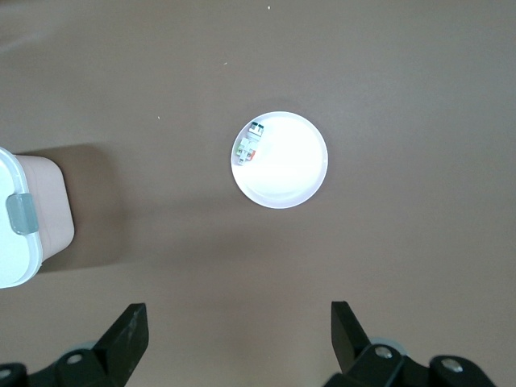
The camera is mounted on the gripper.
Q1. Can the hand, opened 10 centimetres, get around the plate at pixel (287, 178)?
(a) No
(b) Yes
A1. a

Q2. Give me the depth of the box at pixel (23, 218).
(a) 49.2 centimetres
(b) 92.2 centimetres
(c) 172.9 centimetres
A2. a

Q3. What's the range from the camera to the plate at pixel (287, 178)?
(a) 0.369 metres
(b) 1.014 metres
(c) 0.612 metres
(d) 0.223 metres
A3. c

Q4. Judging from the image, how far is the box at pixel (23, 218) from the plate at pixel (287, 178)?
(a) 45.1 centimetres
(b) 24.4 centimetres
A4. a

